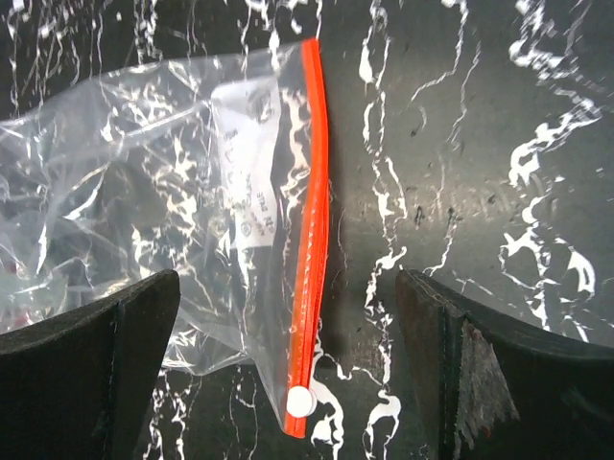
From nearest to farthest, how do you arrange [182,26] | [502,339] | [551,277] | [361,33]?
[502,339] < [551,277] < [361,33] < [182,26]

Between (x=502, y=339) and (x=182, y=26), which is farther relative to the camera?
(x=182, y=26)

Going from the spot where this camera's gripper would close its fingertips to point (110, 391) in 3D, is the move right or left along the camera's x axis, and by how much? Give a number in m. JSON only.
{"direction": "left", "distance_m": 0.041}

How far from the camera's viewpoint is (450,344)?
9.7 cm

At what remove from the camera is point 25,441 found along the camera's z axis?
0.07 meters

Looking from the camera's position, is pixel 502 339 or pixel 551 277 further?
pixel 551 277

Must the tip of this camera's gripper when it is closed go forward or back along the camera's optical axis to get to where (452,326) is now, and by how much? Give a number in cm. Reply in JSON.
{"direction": "back", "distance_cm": 5.4}

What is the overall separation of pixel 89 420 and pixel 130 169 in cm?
27.0

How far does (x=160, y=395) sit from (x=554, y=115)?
13.67 inches

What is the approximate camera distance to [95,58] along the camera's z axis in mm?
332

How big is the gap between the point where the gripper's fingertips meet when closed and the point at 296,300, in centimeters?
8.5

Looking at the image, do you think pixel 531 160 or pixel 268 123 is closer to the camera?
pixel 531 160

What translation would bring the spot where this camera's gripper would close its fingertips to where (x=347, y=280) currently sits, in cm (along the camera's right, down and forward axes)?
(3.6, 1.6, 11.6)

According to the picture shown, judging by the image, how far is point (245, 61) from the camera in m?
0.29

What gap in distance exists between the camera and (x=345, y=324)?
26.4 centimetres

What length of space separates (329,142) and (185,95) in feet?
0.42

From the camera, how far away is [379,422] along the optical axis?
255mm

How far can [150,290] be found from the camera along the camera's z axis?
0.12 m

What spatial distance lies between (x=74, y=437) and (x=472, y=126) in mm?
258

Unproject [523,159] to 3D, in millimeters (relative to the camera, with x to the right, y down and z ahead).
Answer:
(138, -47, 239)

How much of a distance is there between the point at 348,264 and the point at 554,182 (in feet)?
0.46

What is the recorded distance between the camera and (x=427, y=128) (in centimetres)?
25.5

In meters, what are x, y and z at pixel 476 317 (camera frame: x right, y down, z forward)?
(0.041, 0.021, 0.092)

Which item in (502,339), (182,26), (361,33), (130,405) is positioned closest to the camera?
(502,339)

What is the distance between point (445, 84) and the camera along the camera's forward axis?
0.25 metres

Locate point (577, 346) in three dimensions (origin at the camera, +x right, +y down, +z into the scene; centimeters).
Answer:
(5.1, 2.2, 7.1)

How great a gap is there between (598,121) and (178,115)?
0.29m
